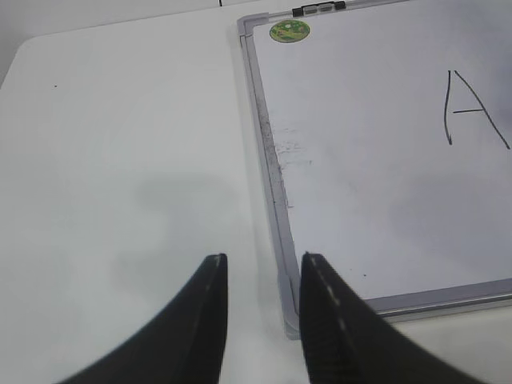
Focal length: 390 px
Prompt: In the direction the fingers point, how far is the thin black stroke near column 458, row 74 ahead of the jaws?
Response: 375 mm

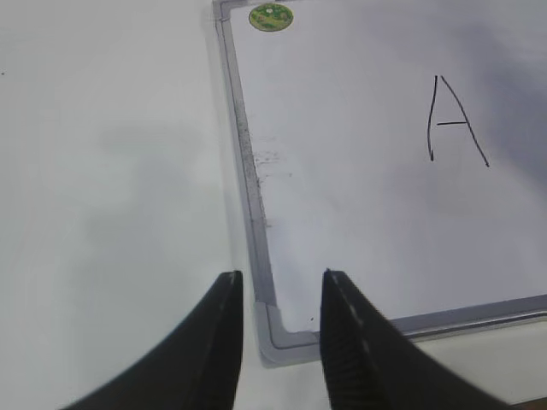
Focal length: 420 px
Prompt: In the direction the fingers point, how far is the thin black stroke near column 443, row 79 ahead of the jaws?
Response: 390 mm

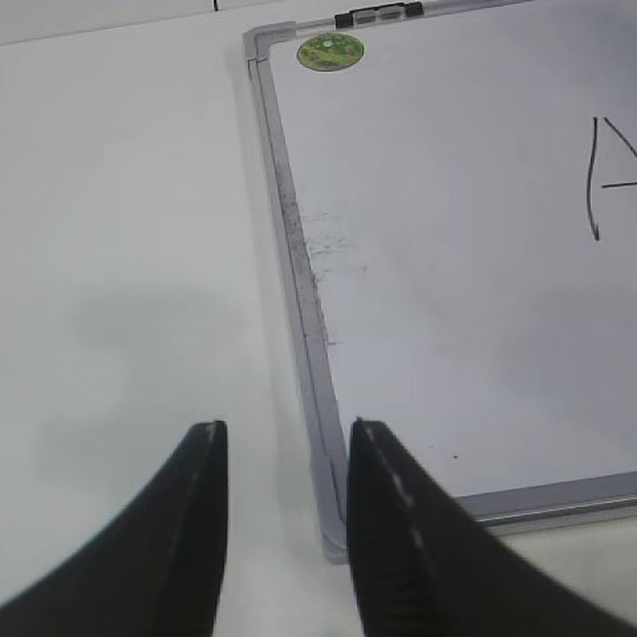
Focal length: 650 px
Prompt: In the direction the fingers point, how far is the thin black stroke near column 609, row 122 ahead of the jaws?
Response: 375 mm

